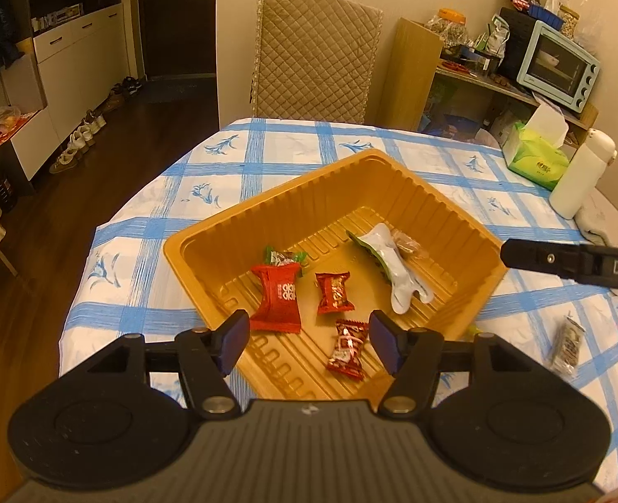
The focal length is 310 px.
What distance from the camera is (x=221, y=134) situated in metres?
0.47

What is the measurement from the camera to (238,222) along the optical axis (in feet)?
0.90

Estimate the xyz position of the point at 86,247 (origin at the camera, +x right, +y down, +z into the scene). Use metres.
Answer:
(-1.025, -0.008, 1.165)

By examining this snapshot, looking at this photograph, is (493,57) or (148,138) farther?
(148,138)

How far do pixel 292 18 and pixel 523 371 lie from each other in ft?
3.59

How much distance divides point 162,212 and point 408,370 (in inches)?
13.75

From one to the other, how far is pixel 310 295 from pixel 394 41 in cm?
119.7

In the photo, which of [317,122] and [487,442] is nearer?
[487,442]

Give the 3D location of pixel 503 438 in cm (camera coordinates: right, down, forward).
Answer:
(3.8, 3.7, 4.4)

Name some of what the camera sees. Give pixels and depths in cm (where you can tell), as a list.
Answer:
- dark wooden floor (89,194): 137.7 cm
- blue-and-white checked tabletop (400,152)
- shiny ribbed golden plastic tray (400,177): 34.0 cm

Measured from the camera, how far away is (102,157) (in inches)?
62.48

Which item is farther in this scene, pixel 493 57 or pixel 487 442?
pixel 493 57

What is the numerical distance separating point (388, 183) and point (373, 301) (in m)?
0.14

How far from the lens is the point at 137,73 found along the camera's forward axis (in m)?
2.24

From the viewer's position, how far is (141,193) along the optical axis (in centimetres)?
36.4

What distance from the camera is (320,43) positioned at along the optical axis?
88.4 cm

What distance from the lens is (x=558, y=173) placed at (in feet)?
1.51

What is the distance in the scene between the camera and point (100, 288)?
0.895 feet
